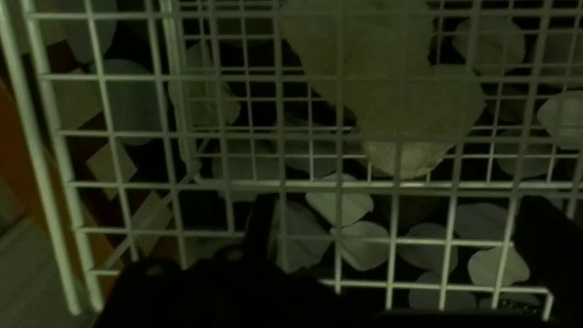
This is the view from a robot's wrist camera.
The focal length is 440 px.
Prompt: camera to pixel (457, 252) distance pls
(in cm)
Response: 62.8 centimeters

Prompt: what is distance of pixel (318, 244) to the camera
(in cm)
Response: 64.6 centimeters

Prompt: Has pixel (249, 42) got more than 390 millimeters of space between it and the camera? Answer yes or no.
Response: yes

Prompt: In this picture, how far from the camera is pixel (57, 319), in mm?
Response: 1357 millimeters

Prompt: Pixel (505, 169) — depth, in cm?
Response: 56.6 centimeters

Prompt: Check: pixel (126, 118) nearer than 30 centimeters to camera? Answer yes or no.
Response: no

